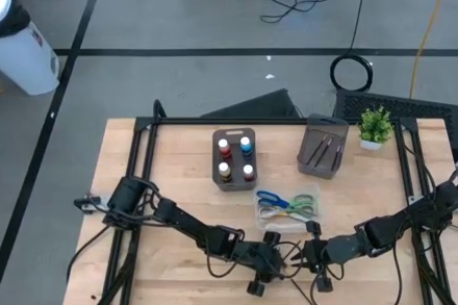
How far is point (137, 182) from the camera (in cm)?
71.1
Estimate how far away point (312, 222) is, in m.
0.85
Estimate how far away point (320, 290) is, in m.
0.77
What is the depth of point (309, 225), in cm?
84.2
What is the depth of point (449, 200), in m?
0.66
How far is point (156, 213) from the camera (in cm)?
69.9
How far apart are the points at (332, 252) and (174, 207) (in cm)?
38.3
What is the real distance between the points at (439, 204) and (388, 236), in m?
0.13
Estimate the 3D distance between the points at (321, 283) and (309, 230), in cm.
13.0
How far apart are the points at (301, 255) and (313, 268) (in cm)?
5.1
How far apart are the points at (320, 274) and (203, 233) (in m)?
0.30
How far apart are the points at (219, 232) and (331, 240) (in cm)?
27.7
